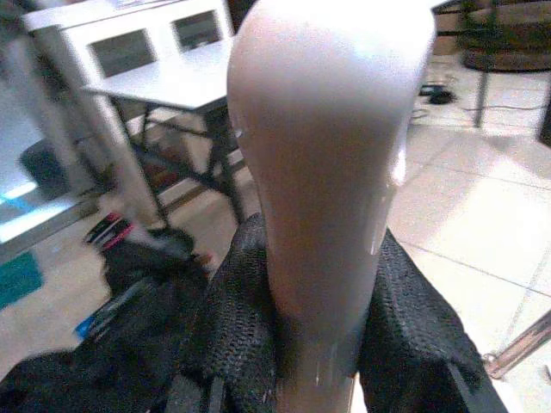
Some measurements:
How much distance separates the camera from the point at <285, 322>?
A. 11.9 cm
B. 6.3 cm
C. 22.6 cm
B
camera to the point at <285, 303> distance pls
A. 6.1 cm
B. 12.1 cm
A
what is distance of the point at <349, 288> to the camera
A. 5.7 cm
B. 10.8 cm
A
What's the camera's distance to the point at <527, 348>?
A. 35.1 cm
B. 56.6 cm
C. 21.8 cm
A
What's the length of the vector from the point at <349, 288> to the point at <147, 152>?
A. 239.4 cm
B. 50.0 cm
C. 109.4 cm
C
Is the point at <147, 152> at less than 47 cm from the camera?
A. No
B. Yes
A
